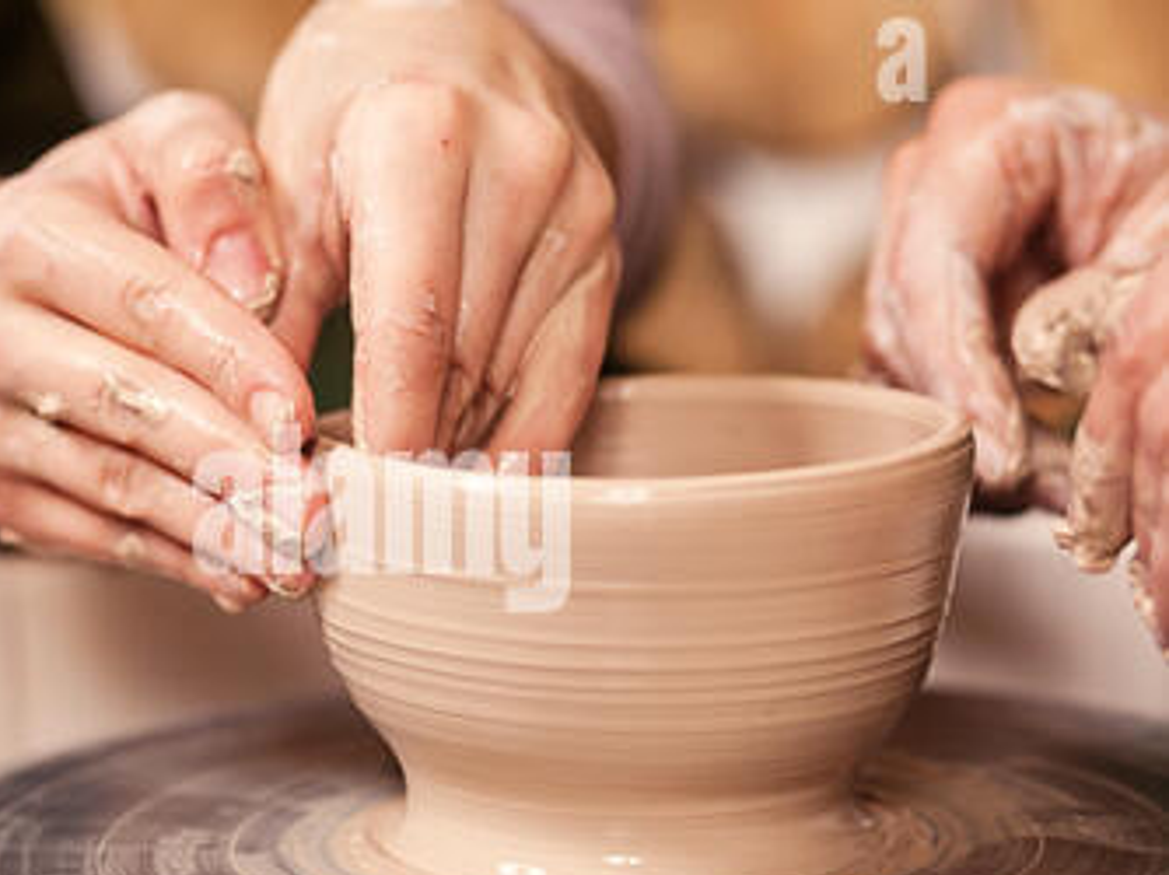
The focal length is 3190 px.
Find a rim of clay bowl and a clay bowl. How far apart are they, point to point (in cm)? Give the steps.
Rim of clay bowl: at (729, 481), depth: about 62.3 cm
Clay bowl: at (656, 642), depth: about 63.2 cm
Difference in the image plane: about 3.4 cm
Depth difference = 63.2 - 62.3 = 0.9 cm
Straight-line distance = sqrt(difference in the image plane^2 + depth difference^2) = sqrt(3.4^2 + 0.9^2) = 3.5 cm
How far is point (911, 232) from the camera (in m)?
0.767
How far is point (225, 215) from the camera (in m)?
0.712
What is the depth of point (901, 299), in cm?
76.5
